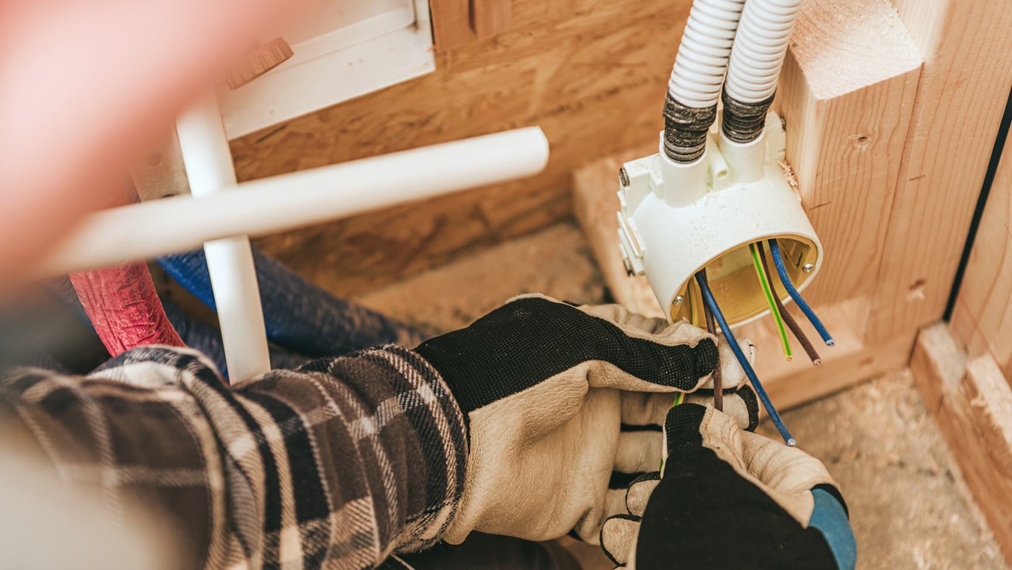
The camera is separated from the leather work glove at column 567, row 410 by 27 inches.
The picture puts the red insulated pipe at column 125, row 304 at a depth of 28 inches.
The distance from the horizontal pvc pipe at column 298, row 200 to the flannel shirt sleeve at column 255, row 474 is 5 inches.
